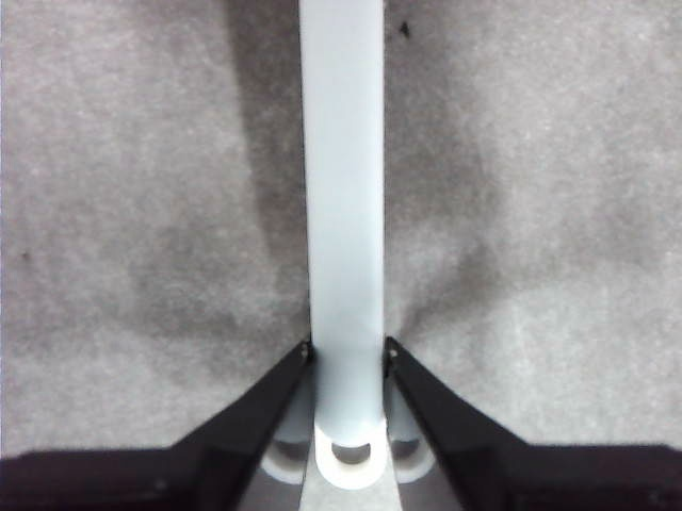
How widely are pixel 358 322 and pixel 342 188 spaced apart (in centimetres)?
3.1

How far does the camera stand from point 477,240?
0.441 feet

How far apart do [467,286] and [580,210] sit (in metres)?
0.038

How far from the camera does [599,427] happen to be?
0.462ft

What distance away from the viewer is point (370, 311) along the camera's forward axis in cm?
11.4

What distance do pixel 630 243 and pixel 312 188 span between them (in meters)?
0.093

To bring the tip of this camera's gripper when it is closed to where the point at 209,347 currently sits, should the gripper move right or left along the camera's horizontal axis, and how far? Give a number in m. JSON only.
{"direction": "left", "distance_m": 0.038}

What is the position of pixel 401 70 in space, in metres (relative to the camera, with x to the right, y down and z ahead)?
(0.014, -0.050, 0.130)

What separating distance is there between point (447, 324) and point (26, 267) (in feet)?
0.371

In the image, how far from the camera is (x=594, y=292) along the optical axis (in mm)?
138

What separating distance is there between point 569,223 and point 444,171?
0.125ft

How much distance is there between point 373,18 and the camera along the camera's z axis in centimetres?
10.3

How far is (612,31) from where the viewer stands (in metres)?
0.133

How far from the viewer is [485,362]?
137mm

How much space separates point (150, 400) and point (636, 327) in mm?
137

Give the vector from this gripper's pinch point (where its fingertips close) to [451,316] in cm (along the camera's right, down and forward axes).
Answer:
(2.9, -1.0, 0.3)

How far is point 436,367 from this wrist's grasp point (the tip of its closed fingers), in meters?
0.025

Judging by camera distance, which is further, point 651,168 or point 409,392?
point 651,168

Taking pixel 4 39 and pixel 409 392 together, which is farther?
pixel 4 39

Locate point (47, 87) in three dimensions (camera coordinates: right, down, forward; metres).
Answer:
(-0.077, -0.043, 0.124)

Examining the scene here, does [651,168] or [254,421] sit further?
[651,168]

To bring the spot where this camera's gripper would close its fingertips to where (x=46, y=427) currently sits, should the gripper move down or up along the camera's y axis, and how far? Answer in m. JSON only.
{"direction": "down", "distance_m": 0.019}

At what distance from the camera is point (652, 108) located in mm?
135

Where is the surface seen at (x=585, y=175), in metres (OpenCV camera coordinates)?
(0.066, -0.023, 0.135)

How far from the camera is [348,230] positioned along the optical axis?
0.110m
